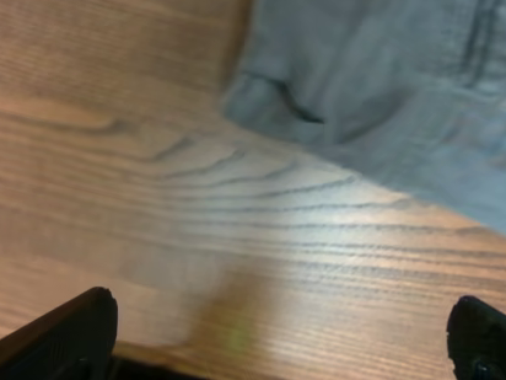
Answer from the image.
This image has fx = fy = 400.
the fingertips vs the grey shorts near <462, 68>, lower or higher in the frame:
lower
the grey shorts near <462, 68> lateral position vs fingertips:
3.4 in right
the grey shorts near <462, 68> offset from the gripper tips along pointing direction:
4.8 in
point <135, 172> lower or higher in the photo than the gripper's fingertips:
higher
